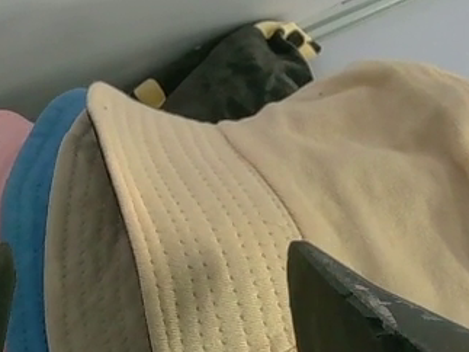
Which way should the camera pan to push the blue brim further from the centre of the view, left or right?
[A] right [B] left
-> [A] right
To drag the blue brim toward the centre of the photo, which way should it be pulled, right or left?
[A] right [B] left
-> [A] right
